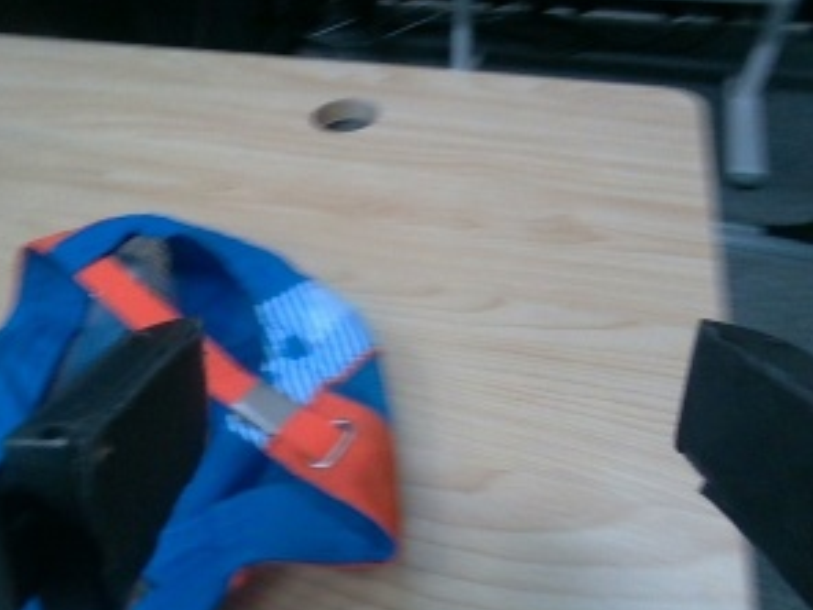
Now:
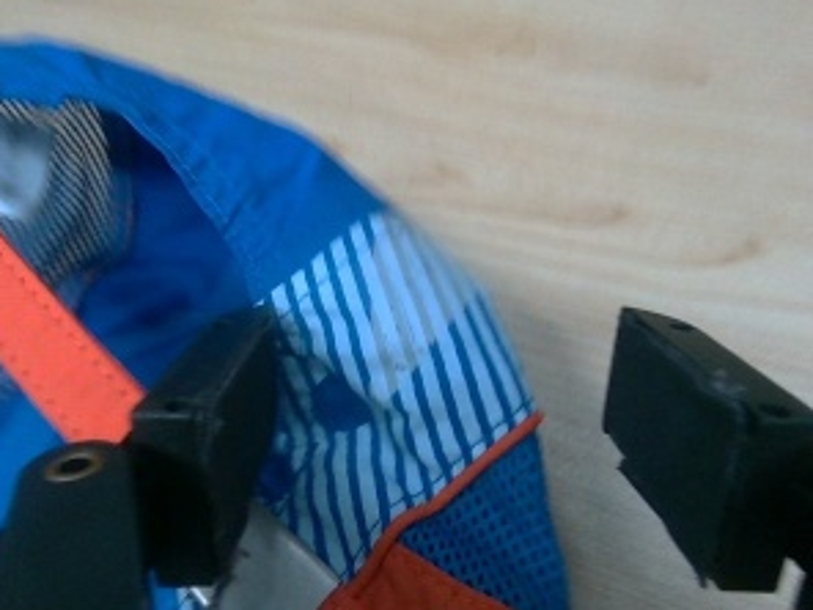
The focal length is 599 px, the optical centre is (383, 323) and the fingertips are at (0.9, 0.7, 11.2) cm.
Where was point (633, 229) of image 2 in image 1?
[441, 297]
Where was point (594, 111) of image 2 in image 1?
[424, 242]
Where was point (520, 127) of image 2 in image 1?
[386, 252]
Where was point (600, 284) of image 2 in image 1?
[426, 322]
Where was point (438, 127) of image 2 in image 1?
[343, 254]
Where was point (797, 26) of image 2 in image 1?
[523, 200]
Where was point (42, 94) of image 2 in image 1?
[161, 234]
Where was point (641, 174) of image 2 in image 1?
[447, 271]
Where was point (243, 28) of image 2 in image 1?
[228, 205]
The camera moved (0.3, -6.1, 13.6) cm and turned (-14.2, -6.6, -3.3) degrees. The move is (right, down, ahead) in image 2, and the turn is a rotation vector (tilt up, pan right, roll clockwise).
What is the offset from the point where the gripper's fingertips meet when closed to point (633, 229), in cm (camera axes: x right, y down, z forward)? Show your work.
Same point in image 1: (441, 297)
Lens distortion: small
With the camera's turn undone = (441, 297) rotated by (14.2, 6.6, 3.3) degrees = (522, 147)
Shift in x = 522 - 633 = -111 px
Pixels from centre = 522 - 383 = 139 px
Depth = (focal length * move right - pixels from centre * move ahead) / shift = (599 * 0.3 - 139 * 13.6) / (-111) = (179.7 - 1890.4) / (-111) = -1710.7 / (-111) = 15.4 cm
Right of the camera = (x - centre x) * depth / focal length = (633 - 383) * 15.4 / 599 = 6.4 cm
Down from the camera = (y - centre y) * depth / focal length = (229 - 323) * 15.4 / 599 = -2.4 cm
Offset = (right, down, depth) - fingertips = (6.4, -2.4, 15.4) - (0.9, 0.7, 11.2) = (5.5, -3.1, 4.2) cm
Between the fingers? no
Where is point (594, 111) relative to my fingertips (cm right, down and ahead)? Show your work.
Same point in image 1: (424, 242)
Lens distortion: small
With the camera's turn undone = (424, 242) rotated by (14.2, 6.6, 3.3) degrees = (509, 84)
Shift in x = 509 - 594 = -85 px
Pixels from centre = 509 - 383 = 126 px
Depth = (focal length * move right - pixels from centre * move ahead) / shift = (599 * 0.3 - 126 * 13.6) / (-85) = (179.7 - 1713.6) / (-85) = -1533.9 / (-85) = 18.0 cm
Right of the camera = (x - centre x) * depth / focal length = (594 - 383) * 18.0 / 599 = 6.3 cm
Down from the camera = (y - centre y) * depth / focal length = (111 - 323) * 18.0 / 599 = -6.4 cm
Offset = (right, down, depth) - fingertips = (6.3, -6.4, 18.0) - (0.9, 0.7, 11.2) = (5.4, -7.1, 6.8) cm
Between the fingers? no
